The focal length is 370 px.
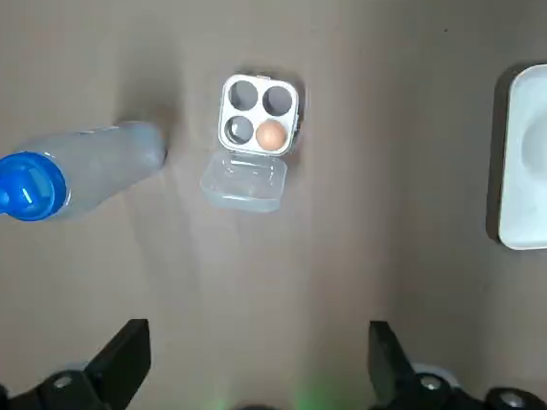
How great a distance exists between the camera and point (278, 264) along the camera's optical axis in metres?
0.60

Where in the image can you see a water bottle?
(69,167)

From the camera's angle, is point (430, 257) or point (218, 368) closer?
point (430, 257)

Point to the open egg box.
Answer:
(259,114)

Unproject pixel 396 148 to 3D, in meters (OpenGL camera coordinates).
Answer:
(0.180, 0.083, -0.540)

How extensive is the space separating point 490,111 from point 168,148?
470 millimetres

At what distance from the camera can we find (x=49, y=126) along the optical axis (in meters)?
0.57

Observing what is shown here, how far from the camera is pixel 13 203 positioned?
1.062ft

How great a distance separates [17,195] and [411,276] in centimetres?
53.3

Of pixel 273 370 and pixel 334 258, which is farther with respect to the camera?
pixel 273 370

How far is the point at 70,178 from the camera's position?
0.35 metres

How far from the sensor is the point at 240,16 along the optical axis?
1.664 ft

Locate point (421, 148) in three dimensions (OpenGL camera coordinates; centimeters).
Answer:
(21.7, 8.2, -53.7)

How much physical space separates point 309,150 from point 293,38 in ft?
0.51

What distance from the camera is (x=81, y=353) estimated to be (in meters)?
0.68

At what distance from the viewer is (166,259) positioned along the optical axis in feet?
2.02

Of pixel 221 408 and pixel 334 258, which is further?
pixel 221 408

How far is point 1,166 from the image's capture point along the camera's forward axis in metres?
0.33

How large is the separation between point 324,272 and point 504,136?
33.4cm
